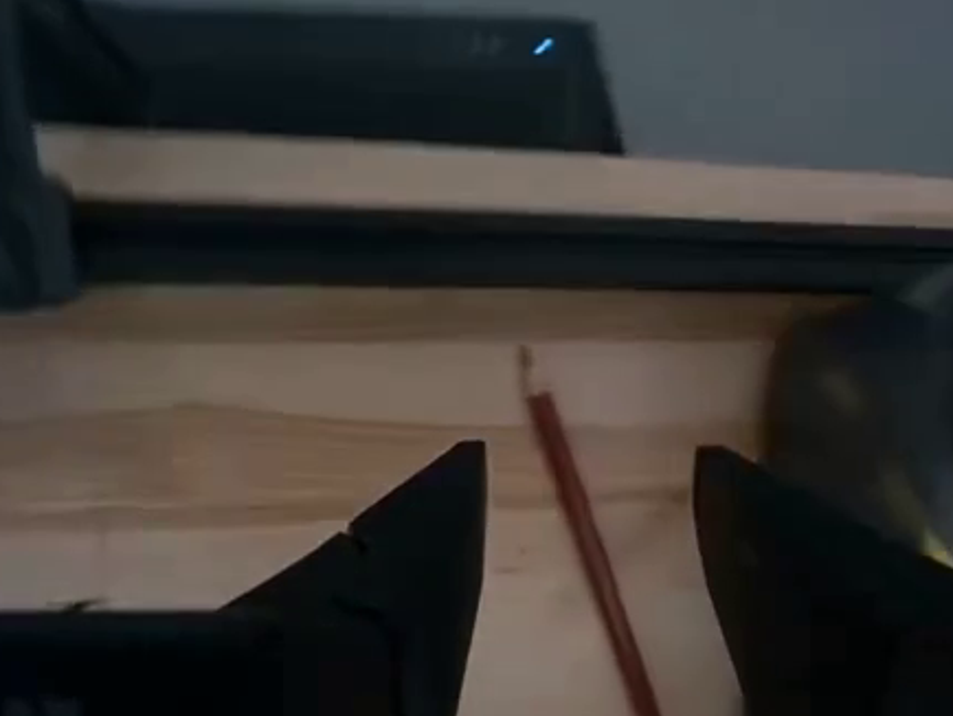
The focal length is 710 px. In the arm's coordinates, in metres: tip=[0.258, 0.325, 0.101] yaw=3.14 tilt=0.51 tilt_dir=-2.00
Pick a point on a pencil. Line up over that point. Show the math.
Pencil: pixel (574, 510)
Where the gripper would land: (488, 462)
Gap right in the image ≈ 0.027 m
Gap up in the image ≈ -0.015 m
Image right, in the arm's axes = (cos(yaw), sin(yaw)) = (cos(3.14), sin(3.14)) = (-1.000, 0.002)
Image up, in the arm's axes = (-sin(yaw), cos(yaw)) = (-0.002, -1.000)
Move = gap right · image right + gap up · image up = 0.027 · (-1.000, 0.002) + (-0.015) · (-0.002, -1.000) = (-0.027, 0.015) m
Goal = tip + move = (0.258, 0.325) + (-0.027, 0.015) = (0.231, 0.340) m
Distance to move = √((-0.027)² + 0.015²) = 0.031 m
Lined up to begin with (within 0.02 m)? 0.031 ≥ 0.02, so no
